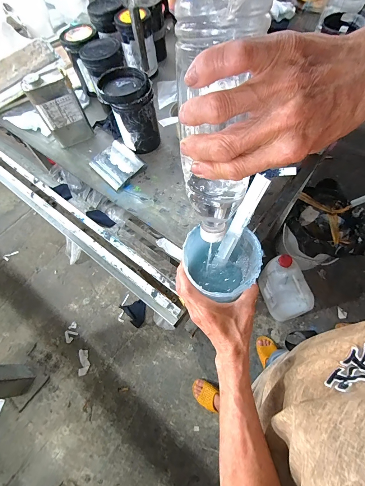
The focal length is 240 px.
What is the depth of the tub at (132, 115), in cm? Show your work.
Edge pixels: (115, 68), (155, 149)
True span ≈ 23.0 cm
Span in the image = √((155 - 115)² + (149 - 68)²) = 90 px
Distance from the camera = focal length · true span / span in the image = 240 · 23.0 / 90 = 61.3 cm
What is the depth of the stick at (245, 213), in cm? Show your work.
Edge pixels: (265, 173), (216, 263)
True span ≈ 14.6 cm
Span in the image = √((265 - 216)² + (263 - 173)²) = 102 px
Distance from the camera = focal length · true span / span in the image = 240 · 14.6 / 102 = 34.4 cm
